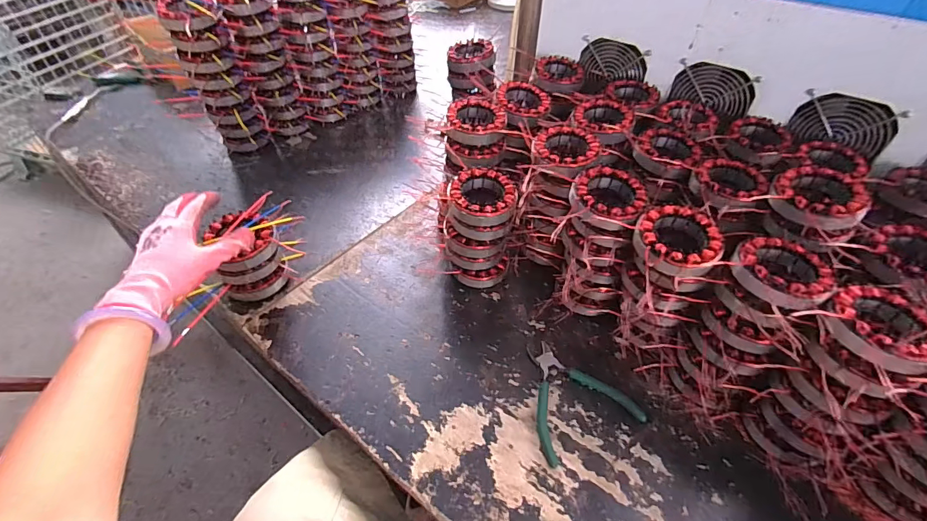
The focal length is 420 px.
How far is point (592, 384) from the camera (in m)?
0.511
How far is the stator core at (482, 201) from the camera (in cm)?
54.6
